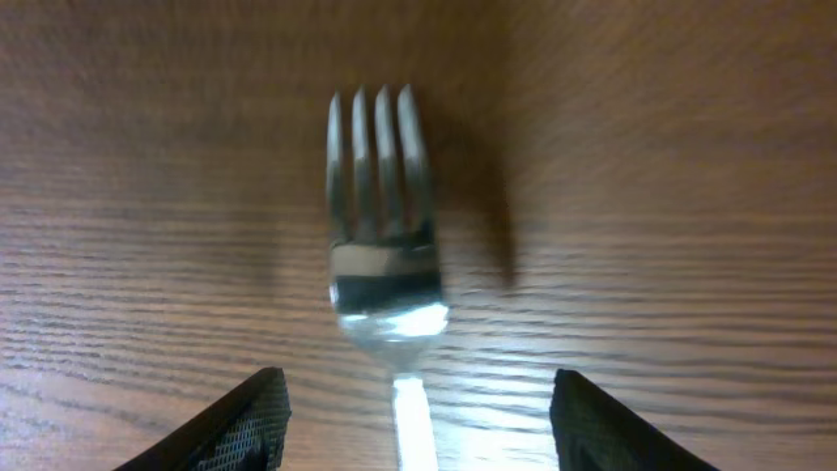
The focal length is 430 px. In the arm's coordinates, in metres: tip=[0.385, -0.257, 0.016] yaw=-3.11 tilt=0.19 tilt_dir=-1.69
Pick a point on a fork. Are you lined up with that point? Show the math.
Fork: at (387, 300)
Where the gripper would land: (411, 332)
Gap right in the image ≈ -0.006 m
Gap up in the image ≈ 0.018 m
Image right, in the arm's axes = (cos(yaw), sin(yaw)) = (cos(-3.11), sin(-3.11)) = (-1.000, -0.032)
Image up, in the arm's axes = (-sin(yaw), cos(yaw)) = (0.032, -1.000)
Move = gap right × image right + gap up × image up = -0.006 × (-1.000, -0.032) + 0.018 × (0.032, -1.000) = (0.007, -0.018) m
Target = tip + move = (0.385, -0.257) + (0.007, -0.018) = (0.392, -0.275) m
Distance to move = √(0.007² + (-0.018)²) = 0.019 m
Lined up (within 0.02 m)? 0.019 < 0.02, so yes
